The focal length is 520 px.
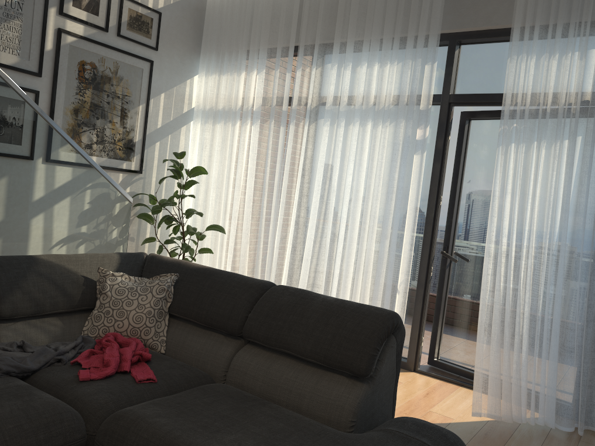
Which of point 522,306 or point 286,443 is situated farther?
point 522,306

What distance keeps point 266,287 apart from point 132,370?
712 mm

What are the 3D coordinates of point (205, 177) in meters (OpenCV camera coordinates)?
(-0.86, -0.43, 4.82)

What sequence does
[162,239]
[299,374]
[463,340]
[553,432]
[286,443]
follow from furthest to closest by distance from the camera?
[162,239] → [463,340] → [553,432] → [299,374] → [286,443]

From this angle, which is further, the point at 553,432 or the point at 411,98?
the point at 411,98

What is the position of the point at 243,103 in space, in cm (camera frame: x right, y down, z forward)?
(-47, -104, 452)

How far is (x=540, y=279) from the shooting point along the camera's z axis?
10.4ft

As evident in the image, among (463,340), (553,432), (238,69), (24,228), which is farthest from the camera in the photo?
(238,69)

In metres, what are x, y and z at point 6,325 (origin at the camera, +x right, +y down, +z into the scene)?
(-1.25, 0.44, 2.24)

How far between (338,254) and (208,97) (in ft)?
6.43

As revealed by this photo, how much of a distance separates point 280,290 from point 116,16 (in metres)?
3.00

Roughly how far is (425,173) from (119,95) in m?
2.56

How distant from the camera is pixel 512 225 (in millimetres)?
3169

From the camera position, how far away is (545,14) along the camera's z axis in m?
3.19

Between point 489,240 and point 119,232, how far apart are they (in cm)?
226

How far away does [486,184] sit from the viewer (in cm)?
380

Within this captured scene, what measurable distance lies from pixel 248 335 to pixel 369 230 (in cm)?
174

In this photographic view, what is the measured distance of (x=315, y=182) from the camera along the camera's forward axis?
4.12m

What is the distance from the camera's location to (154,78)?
457 cm

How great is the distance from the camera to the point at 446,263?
12.9 feet

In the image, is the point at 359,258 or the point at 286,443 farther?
the point at 359,258

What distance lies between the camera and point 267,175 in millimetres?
4385

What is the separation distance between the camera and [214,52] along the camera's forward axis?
4755mm
